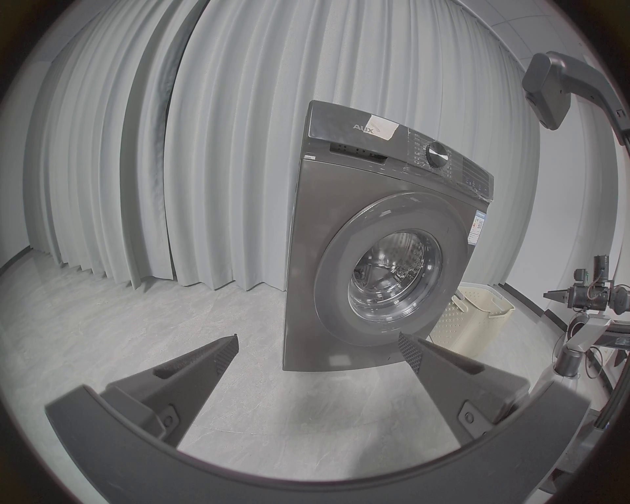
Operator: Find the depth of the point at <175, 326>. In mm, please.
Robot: 645 mm from the camera.
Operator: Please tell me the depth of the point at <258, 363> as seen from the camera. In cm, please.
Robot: 59.8 cm, roughly.
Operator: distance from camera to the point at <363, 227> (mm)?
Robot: Somewhere near 340 mm.
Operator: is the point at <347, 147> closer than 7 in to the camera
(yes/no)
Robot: No.
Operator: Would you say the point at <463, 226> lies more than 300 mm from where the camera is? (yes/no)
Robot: Yes.
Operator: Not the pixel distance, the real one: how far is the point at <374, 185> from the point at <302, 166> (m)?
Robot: ~0.154 m
